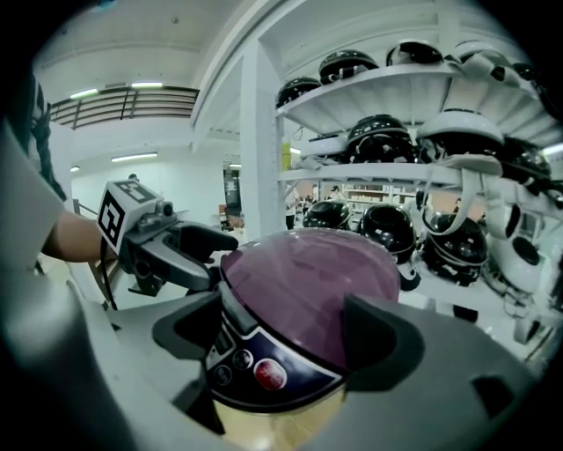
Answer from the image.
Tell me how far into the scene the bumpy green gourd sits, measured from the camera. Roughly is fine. not in frame
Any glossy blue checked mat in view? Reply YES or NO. NO
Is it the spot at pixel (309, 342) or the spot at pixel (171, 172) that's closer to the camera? the spot at pixel (309, 342)
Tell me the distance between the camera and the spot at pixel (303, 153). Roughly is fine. about 657 millimetres
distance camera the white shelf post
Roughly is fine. about 757 millimetres
